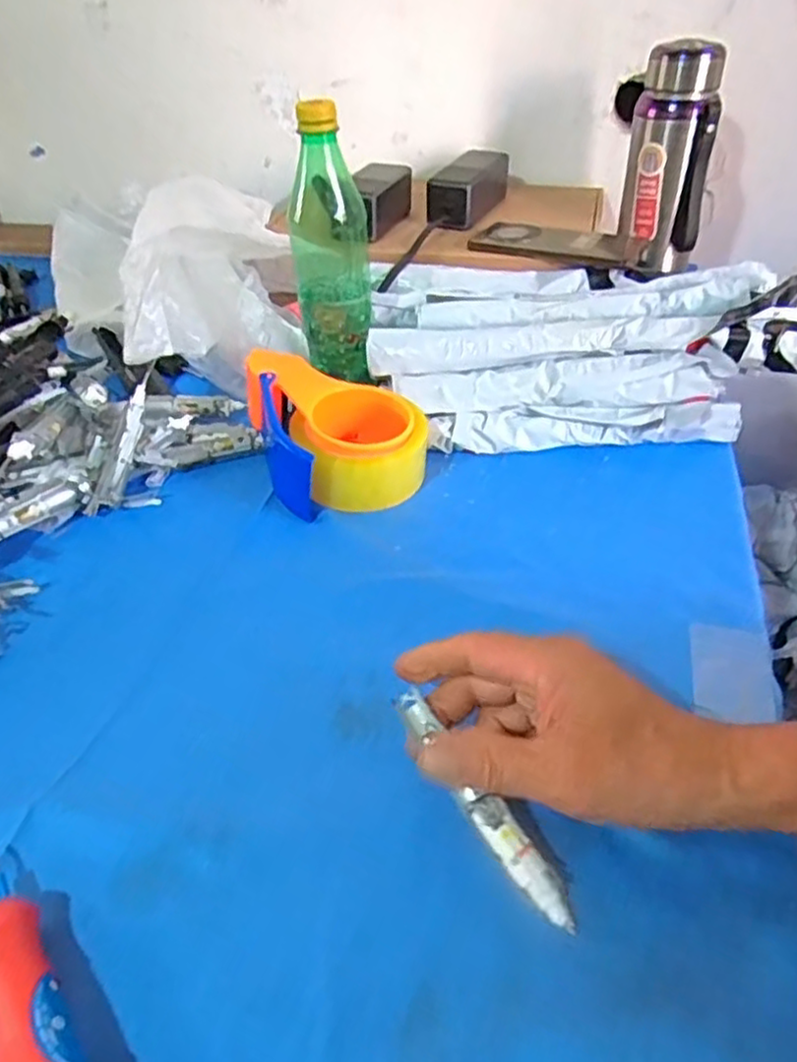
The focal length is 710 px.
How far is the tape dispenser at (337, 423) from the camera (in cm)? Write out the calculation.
Edge pixels: (251, 424), (428, 424)
True span ≈ 13.8 cm
Apparent span = 428 − 251 = 177 px
Distance from the camera = focal length × true span ÷ apparent span = 710 × 13.8 ÷ 177 = 55.4 cm
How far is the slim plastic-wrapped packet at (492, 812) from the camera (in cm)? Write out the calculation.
Edge pixels: (407, 690), (575, 929)
True span ≈ 13.5 cm
Apparent span = √((575 − 407)² + (929 − 690)²) = 292 px
Distance from the camera = focal length × true span ÷ apparent span = 710 × 13.5 ÷ 292 = 32.8 cm
